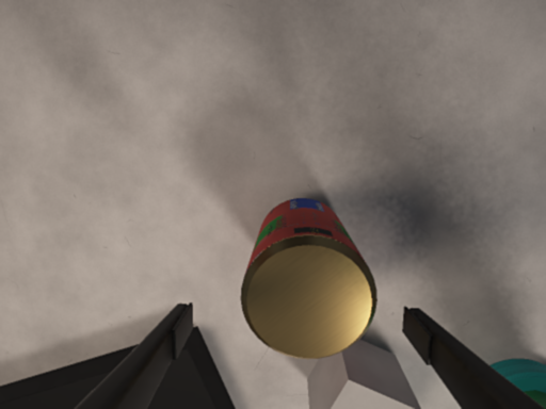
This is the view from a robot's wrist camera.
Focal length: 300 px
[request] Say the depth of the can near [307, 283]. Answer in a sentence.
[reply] It's roughly 15.9 centimetres from the lens.
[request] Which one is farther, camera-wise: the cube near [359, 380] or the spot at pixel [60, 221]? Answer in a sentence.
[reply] The spot at pixel [60, 221] is further.
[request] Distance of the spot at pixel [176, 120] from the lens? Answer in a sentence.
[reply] It's roughly 25.3 centimetres from the lens.
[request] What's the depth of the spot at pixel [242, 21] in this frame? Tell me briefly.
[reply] Depth: 23.5 centimetres.
